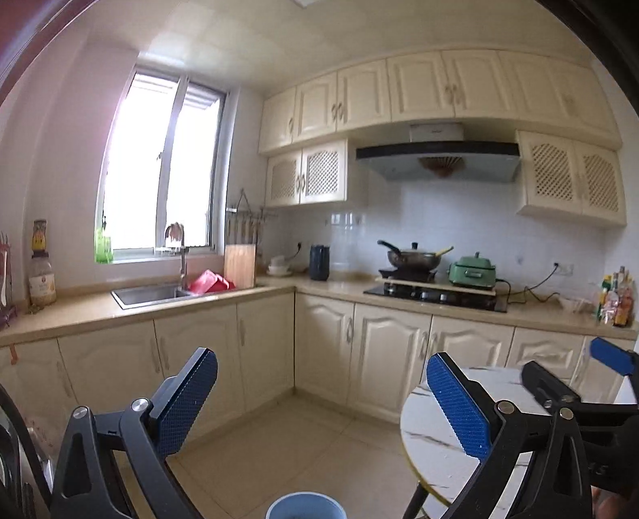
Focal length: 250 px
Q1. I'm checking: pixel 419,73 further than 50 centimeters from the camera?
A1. yes

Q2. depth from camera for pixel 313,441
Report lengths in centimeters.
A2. 101.9

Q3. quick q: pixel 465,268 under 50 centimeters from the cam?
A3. no

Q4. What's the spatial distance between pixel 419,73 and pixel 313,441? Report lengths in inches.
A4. 85.3

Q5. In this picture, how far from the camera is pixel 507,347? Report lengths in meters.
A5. 0.838

